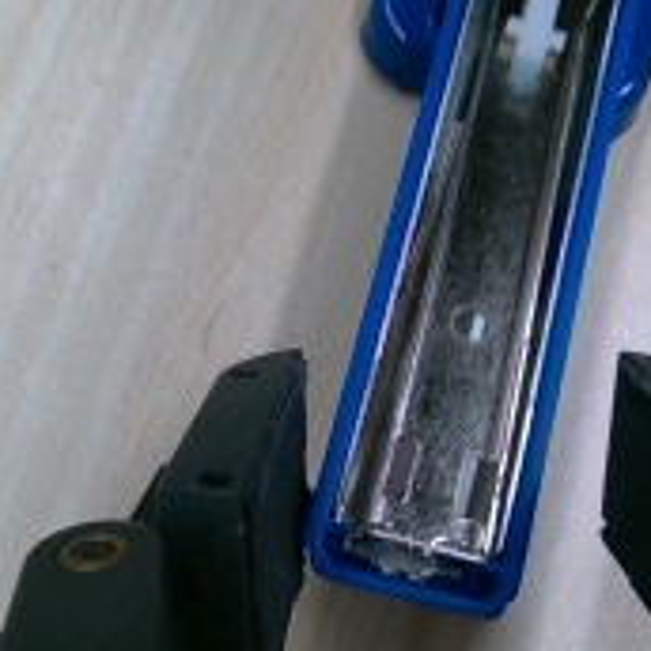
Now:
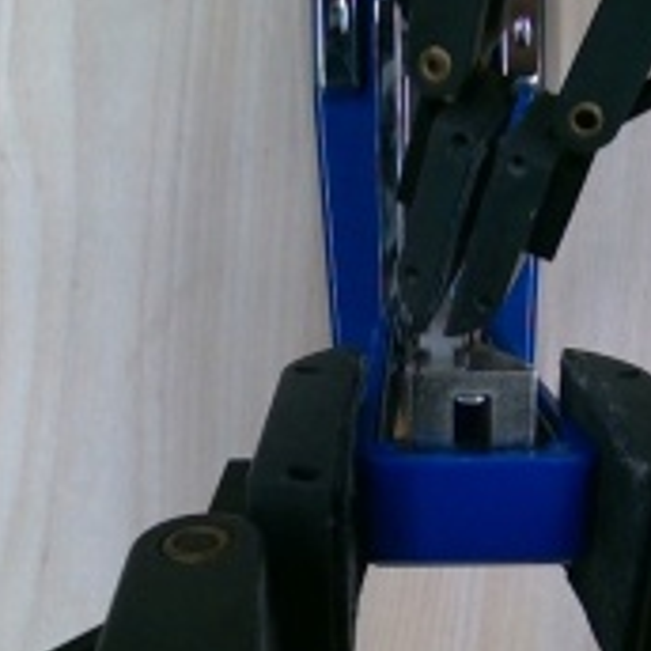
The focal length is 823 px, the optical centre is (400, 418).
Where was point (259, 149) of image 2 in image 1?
out of view
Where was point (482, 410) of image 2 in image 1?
moved
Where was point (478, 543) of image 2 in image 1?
moved
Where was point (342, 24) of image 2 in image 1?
out of view
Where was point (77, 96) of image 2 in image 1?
out of view
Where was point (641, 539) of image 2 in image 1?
on the gripper
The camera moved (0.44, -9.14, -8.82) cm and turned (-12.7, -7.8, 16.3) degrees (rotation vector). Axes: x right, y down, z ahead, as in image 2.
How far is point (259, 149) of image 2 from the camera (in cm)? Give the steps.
Same point in image 1: out of view, so can't triangulate
Estimated depth ≈ 21.1 cm
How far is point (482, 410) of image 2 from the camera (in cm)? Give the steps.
Same point in image 1: it moved, so can't triangulate
Estimated depth ≈ 9.6 cm
